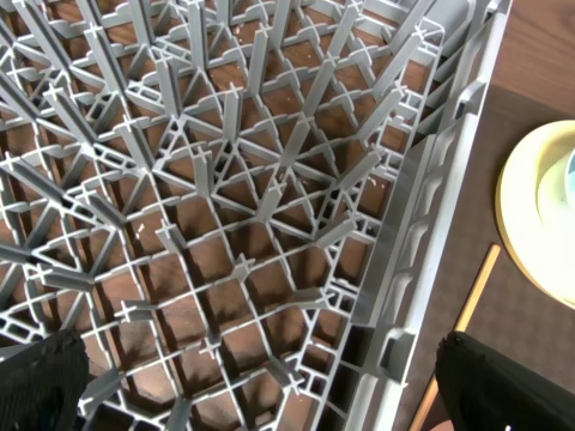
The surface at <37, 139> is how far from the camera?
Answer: Roughly 312 mm.
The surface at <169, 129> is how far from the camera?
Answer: Roughly 333 mm.
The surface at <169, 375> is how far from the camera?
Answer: Roughly 297 mm.
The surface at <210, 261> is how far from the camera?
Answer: Roughly 323 mm.
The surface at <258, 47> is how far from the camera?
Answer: Roughly 297 mm.
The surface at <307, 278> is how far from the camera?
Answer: Roughly 331 mm.
